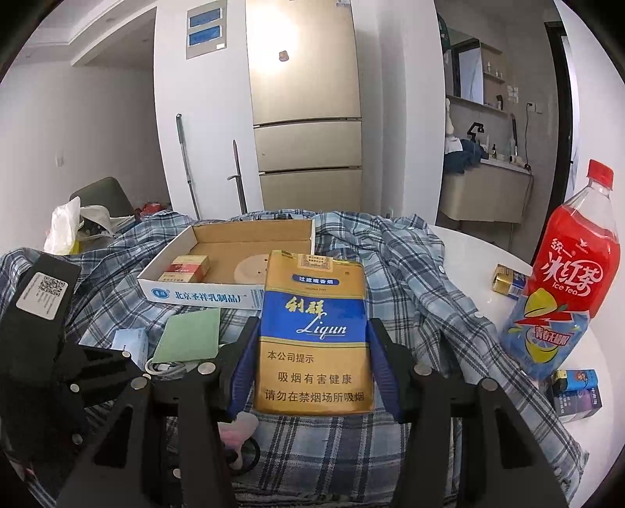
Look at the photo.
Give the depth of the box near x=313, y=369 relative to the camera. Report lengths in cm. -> Around 9.7 centimeters.
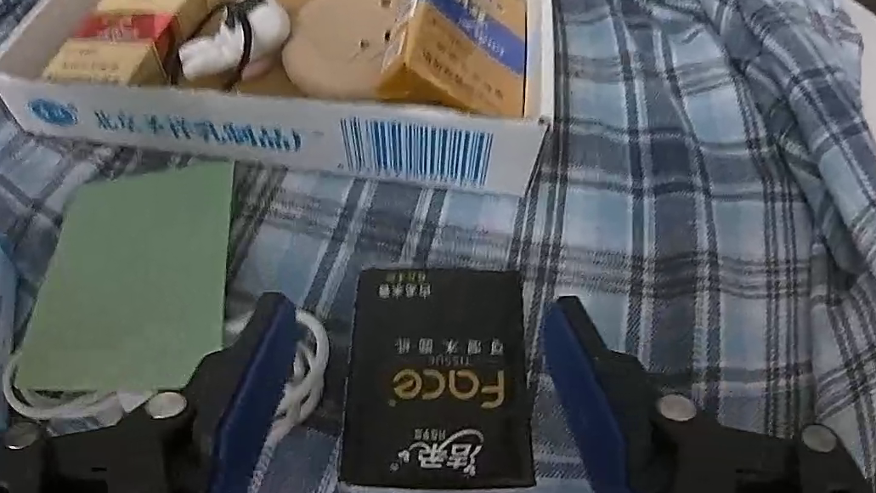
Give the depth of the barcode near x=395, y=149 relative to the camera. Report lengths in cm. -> Around 17.3 centimeters.
